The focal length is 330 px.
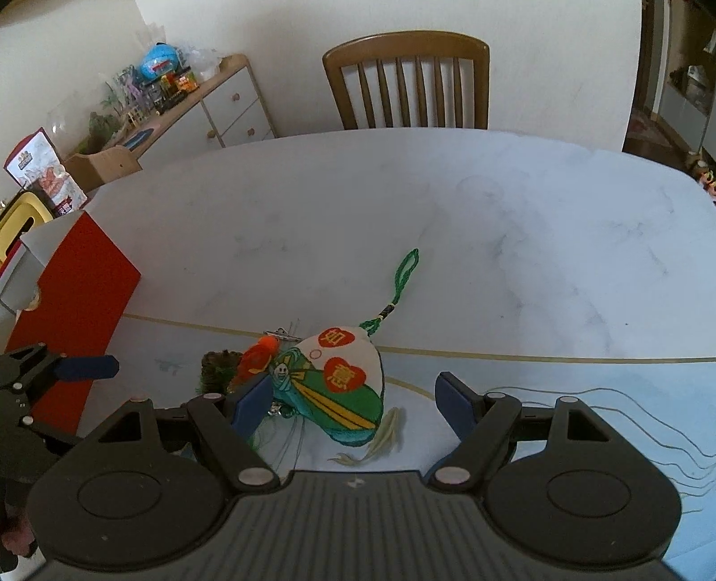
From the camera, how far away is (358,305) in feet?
0.822

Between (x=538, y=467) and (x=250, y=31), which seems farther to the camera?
(x=250, y=31)

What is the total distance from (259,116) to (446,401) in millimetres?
1163

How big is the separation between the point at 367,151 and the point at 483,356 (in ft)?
0.910

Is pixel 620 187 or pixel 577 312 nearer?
pixel 577 312

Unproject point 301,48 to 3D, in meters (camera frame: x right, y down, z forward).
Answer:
(-0.168, -0.794, 0.836)

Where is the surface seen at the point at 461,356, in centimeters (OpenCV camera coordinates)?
(7.0, 3.8, 21.1)

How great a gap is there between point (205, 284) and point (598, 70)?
118.8cm

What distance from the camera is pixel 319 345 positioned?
0.633 feet

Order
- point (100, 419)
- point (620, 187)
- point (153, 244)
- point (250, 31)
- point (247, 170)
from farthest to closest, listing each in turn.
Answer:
point (250, 31), point (247, 170), point (153, 244), point (620, 187), point (100, 419)

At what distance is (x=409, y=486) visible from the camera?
54 millimetres

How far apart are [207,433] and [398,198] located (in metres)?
0.285

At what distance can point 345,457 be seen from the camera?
0.618 feet

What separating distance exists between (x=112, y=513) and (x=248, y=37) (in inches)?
47.94

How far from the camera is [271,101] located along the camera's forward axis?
1019 millimetres

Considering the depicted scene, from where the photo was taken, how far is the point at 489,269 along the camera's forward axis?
0.244 m

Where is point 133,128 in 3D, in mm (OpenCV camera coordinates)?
(-633, -487, 714)

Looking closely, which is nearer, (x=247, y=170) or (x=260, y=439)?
(x=260, y=439)

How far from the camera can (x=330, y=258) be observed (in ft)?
0.931

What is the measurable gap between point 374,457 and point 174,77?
3.589 feet

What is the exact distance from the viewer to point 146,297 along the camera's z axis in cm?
31.3

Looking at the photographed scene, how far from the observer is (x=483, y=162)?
12.60 inches

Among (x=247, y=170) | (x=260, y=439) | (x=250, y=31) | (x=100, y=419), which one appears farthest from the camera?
(x=250, y=31)
